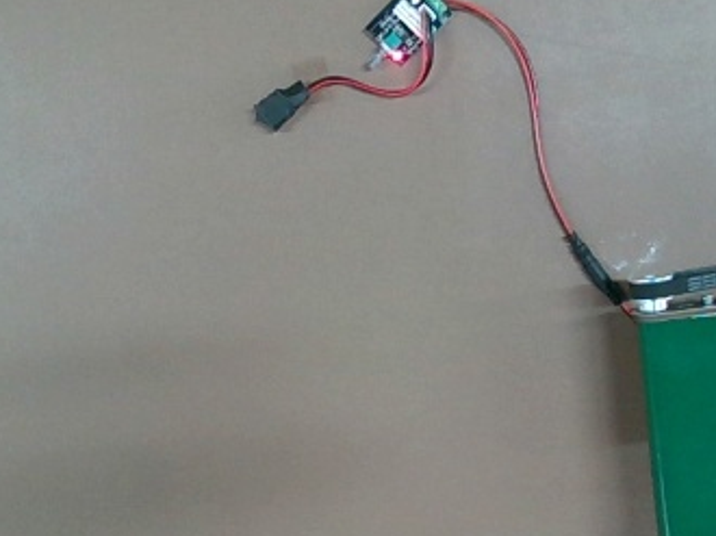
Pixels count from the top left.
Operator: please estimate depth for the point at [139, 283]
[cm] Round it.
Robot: 60
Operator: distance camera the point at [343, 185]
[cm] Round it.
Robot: 58
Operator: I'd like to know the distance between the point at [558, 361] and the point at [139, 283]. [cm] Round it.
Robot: 30
